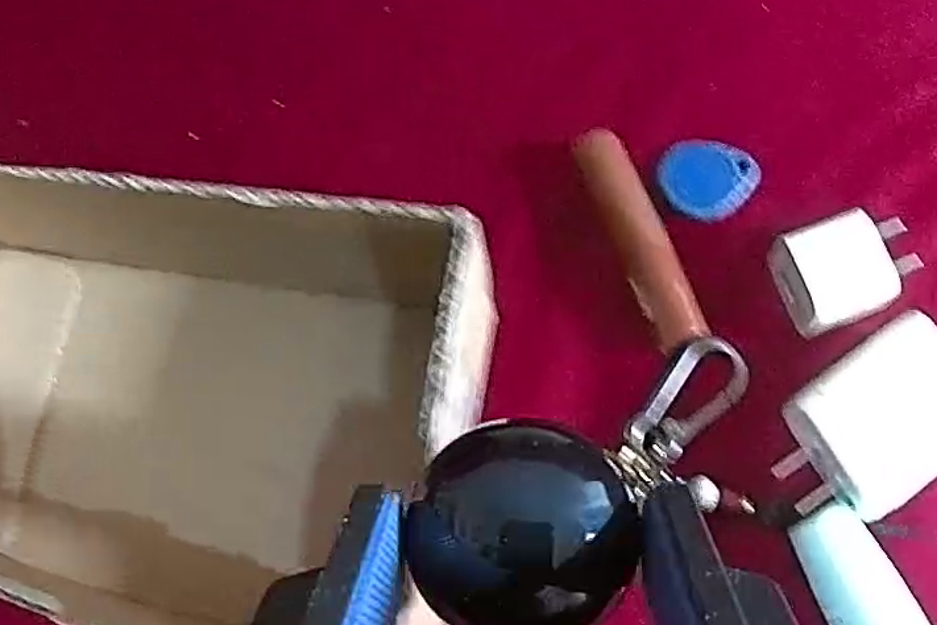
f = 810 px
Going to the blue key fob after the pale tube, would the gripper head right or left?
left

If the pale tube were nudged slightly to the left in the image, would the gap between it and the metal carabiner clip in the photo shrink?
yes

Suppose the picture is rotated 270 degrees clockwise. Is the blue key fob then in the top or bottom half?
top

